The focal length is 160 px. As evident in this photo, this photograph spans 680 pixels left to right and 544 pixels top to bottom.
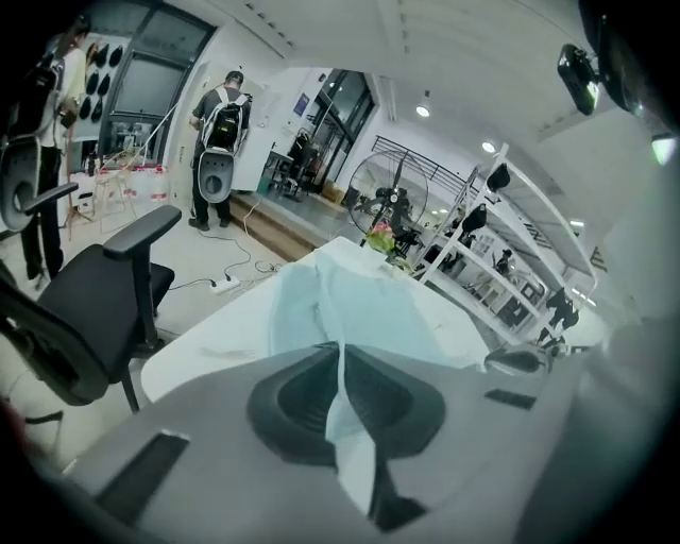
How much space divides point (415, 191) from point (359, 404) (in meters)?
1.623

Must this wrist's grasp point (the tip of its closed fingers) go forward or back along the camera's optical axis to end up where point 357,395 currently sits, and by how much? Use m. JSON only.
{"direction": "back", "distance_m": 0.021}

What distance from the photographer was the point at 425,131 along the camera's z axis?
4.793 metres

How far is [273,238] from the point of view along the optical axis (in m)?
1.786

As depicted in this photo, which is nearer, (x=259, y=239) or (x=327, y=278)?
(x=327, y=278)

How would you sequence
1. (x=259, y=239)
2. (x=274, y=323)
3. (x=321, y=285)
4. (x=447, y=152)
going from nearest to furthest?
(x=274, y=323) → (x=321, y=285) → (x=259, y=239) → (x=447, y=152)

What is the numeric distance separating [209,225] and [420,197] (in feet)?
7.459

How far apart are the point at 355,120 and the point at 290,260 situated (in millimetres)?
6084

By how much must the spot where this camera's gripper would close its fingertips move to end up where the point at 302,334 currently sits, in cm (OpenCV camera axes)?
(-5.6, 3.2, 8.8)

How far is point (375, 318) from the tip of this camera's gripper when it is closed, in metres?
0.197

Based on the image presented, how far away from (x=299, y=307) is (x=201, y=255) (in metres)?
1.470

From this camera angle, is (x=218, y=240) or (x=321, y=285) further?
(x=218, y=240)

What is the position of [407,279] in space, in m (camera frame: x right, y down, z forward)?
(0.270, 0.045, 0.607)

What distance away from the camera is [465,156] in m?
4.426

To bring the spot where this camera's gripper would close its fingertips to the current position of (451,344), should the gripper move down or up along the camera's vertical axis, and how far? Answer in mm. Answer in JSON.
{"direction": "down", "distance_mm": 147}

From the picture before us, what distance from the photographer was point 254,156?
2.025 m

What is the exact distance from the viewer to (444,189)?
17.771 feet

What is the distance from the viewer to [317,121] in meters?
3.358

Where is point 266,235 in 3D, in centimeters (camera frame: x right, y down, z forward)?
(-86.1, -39.4, 177.6)

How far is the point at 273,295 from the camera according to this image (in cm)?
24.0

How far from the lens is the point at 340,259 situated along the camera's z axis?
475mm

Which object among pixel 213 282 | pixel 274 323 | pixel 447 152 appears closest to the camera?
pixel 274 323

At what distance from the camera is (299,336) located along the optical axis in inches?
7.61

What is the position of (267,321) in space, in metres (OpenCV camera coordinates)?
(-0.095, 0.070, 0.197)

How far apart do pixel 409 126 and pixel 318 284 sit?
8095 millimetres

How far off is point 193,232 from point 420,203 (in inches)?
90.66
